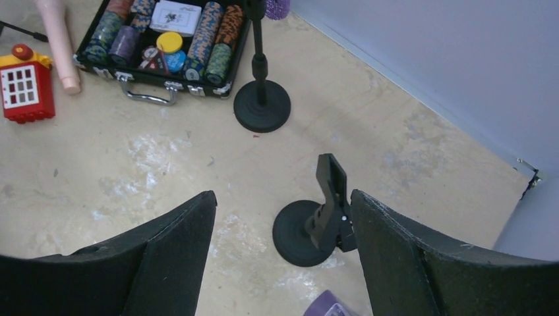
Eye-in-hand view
Which object, point (x=182, y=226) or point (x=308, y=72), has more distance to the camera? Reply in plain English.

The more distant is point (x=308, y=72).

Find the distance between point (x=283, y=286) and the camera. Reply in plain English.

Around 461 mm.

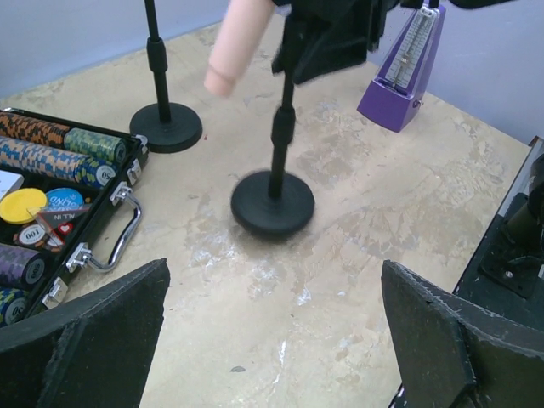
Which object, point (x=339, y=198) or point (x=320, y=94), has more distance to the camera? Reply in plain English.

The more distant is point (x=320, y=94).

Find the distance between point (x=267, y=372) and the camera. Reply in plain English.

Around 376 mm.

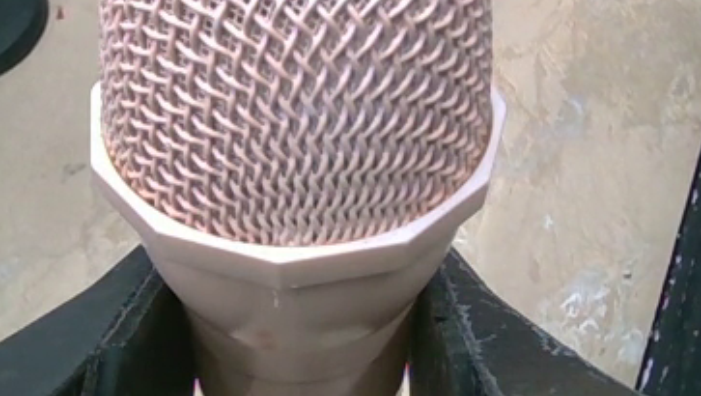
Which object, point (x=234, y=182) or point (x=682, y=329), has more distance to the camera? Reply in plain English.

The more distant is point (x=682, y=329).

Find the distance between point (x=4, y=20) and the camera. Reply in plain English.

Around 543 mm.

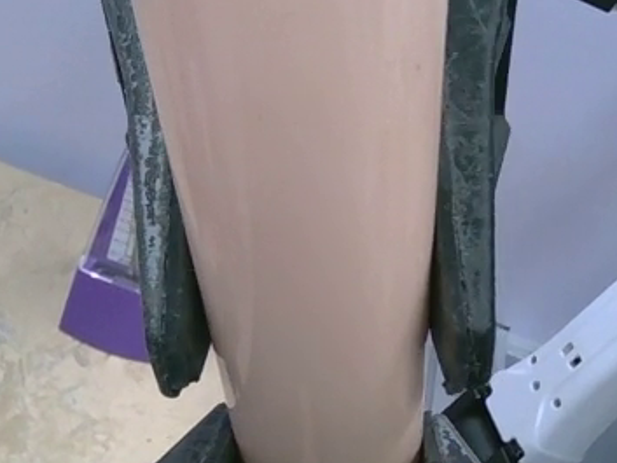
Which object, point (x=23, y=287) or point (x=422, y=123), has more distance to the camera? Reply in plain English.

The more distant is point (x=23, y=287).

Find the distance between point (x=208, y=306) and the camera. Reply in plain English.

Around 102 mm.

